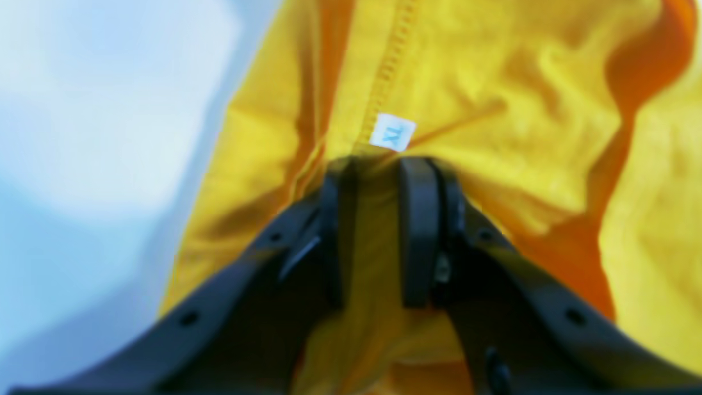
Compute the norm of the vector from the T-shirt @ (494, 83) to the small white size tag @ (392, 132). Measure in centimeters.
4 centimeters
